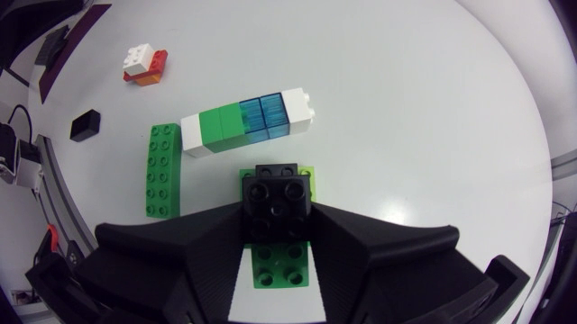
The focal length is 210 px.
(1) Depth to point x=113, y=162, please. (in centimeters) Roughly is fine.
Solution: 20 cm
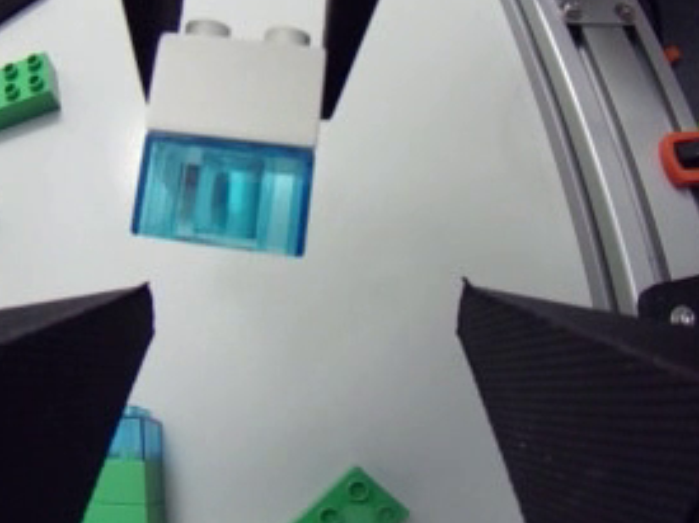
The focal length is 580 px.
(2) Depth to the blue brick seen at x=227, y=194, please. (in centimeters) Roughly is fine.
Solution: 10 cm
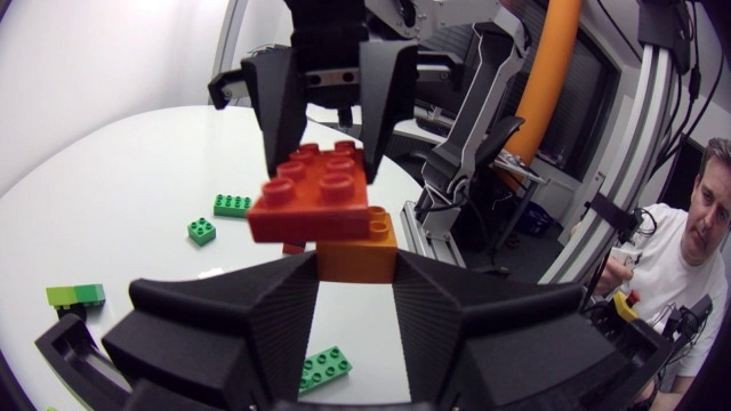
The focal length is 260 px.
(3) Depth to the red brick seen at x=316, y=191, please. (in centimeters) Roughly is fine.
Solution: 7 cm
